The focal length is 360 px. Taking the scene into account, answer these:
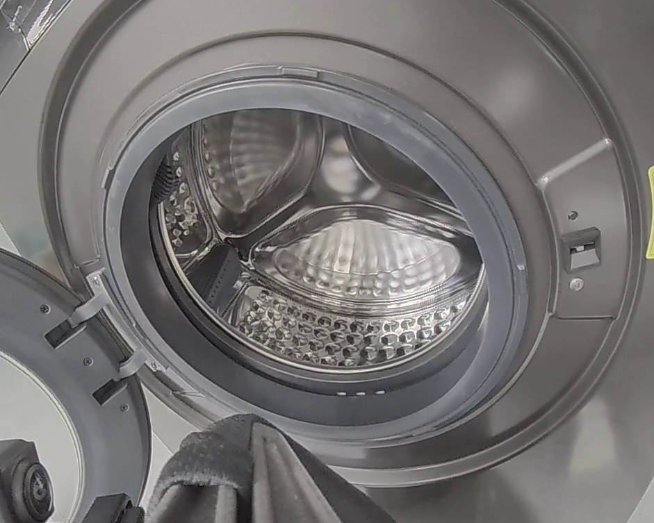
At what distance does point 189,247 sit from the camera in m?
0.56

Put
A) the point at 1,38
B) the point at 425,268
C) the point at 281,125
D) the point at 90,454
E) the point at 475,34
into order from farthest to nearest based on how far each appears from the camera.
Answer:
the point at 425,268
the point at 281,125
the point at 90,454
the point at 1,38
the point at 475,34

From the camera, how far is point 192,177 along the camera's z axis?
55.9cm

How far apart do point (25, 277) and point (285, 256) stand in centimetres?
42.1

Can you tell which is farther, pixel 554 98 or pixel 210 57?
pixel 210 57

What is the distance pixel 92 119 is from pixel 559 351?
0.36 metres

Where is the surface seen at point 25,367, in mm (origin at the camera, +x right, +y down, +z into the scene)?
(-273, 107, 255)

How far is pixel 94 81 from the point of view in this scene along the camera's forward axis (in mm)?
192

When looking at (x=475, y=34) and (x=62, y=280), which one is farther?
(x=62, y=280)

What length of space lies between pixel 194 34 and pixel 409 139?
0.425ft

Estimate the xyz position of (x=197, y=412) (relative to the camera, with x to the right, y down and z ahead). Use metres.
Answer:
(-0.143, 0.179, 0.386)

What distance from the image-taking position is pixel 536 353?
228mm

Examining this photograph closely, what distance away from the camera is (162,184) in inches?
11.31

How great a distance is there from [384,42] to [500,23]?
5.4 cm

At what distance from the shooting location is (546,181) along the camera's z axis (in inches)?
6.87

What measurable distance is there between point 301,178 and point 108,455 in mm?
432

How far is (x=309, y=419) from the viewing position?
340mm

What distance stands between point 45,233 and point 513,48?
0.39 m

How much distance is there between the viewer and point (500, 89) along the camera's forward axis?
0.512 ft

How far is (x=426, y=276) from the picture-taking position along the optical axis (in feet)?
1.80

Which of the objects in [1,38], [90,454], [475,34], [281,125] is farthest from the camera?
[281,125]

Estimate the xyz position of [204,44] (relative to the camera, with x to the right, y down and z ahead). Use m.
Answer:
(-0.063, -0.121, 0.171)

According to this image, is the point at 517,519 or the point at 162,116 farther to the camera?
the point at 517,519
